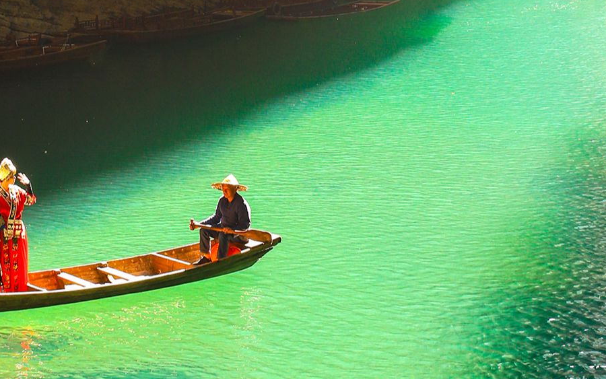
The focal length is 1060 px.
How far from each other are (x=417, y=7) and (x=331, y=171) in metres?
33.2

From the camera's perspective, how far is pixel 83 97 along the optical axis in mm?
34062

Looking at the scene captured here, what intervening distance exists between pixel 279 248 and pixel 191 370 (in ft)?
17.0

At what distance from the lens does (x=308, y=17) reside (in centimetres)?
5212

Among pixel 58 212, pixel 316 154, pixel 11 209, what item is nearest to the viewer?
pixel 11 209

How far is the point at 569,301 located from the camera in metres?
16.1

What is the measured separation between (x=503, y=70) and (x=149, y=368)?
24823mm

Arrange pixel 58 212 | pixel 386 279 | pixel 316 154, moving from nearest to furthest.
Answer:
pixel 386 279, pixel 58 212, pixel 316 154

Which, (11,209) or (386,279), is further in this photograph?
(386,279)

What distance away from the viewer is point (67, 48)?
3972 cm

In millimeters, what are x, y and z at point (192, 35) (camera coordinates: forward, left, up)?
(46834, 4909, 6883)

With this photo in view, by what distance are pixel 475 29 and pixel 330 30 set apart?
6.46 m

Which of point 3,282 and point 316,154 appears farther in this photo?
point 316,154

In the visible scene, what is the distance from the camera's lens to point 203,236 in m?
16.8

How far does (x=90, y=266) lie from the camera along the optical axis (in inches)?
625

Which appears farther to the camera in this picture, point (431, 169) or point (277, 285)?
point (431, 169)

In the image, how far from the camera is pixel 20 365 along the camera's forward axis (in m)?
14.1

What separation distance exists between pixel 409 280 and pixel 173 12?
33987 mm

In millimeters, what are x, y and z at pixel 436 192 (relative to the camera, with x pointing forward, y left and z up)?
(22065, -2728, -62)

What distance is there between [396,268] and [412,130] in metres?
10.7

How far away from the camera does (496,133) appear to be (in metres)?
27.3

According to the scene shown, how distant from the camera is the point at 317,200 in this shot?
21762 mm

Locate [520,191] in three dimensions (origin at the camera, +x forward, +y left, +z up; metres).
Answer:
(22.00, -4.40, -0.03)
